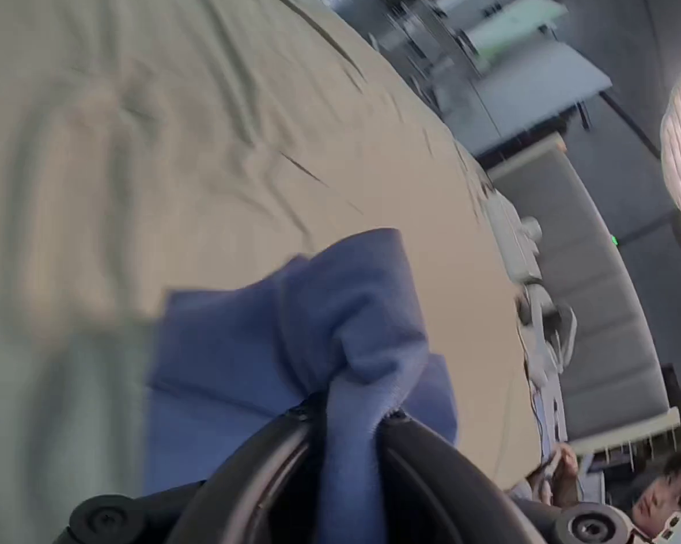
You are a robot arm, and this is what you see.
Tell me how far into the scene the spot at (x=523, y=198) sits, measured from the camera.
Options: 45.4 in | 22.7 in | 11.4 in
45.4 in
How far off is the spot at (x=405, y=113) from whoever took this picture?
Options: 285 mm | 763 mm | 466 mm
763 mm
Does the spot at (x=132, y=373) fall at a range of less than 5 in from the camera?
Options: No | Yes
No
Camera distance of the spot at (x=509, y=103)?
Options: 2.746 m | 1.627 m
2.746 m
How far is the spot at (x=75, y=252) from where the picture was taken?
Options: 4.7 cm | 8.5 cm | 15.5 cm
15.5 cm
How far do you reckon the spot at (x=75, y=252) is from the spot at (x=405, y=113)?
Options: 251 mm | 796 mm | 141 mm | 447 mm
796 mm
